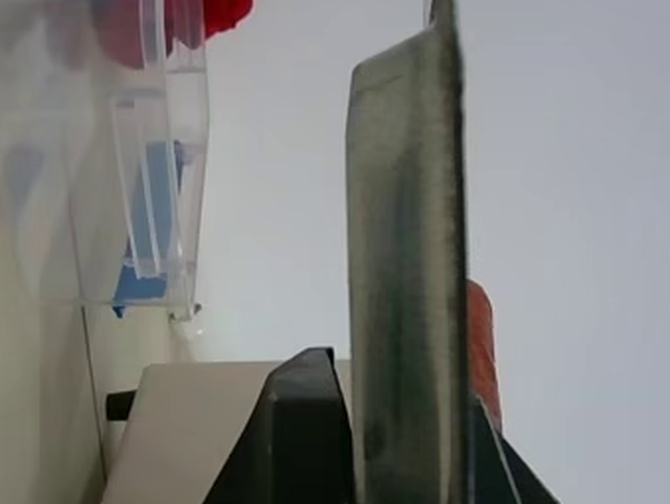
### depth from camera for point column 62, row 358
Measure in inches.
13.3 in

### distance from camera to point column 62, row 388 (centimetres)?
33.7 cm

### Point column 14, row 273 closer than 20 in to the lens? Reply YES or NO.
YES

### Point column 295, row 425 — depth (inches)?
2.9 in

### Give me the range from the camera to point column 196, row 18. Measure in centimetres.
43.2 cm

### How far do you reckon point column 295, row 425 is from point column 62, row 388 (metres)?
0.292 m

